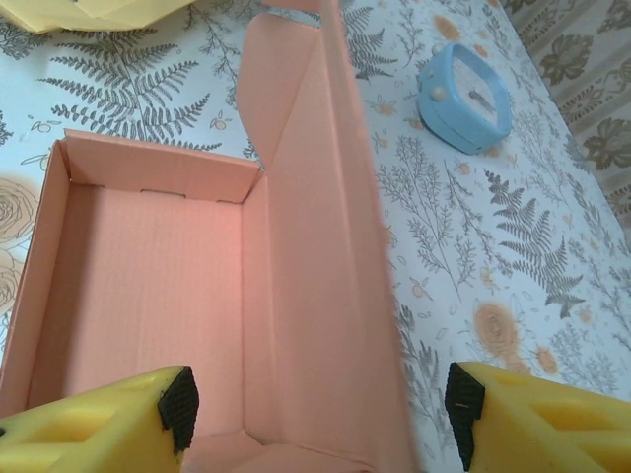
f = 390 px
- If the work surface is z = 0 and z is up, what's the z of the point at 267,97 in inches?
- 3.6 inches
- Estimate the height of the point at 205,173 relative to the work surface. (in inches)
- 1.1 inches
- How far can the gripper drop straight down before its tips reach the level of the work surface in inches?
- 5.3 inches
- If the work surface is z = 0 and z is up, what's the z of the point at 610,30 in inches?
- 3.0 inches
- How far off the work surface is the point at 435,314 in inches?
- 0.0 inches
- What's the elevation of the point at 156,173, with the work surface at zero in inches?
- 0.8 inches
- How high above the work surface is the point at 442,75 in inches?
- 1.7 inches
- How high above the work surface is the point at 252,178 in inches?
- 1.3 inches
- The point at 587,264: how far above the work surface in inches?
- 0.0 inches
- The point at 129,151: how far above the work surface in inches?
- 1.4 inches
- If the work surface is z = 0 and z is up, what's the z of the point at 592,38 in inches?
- 2.3 inches
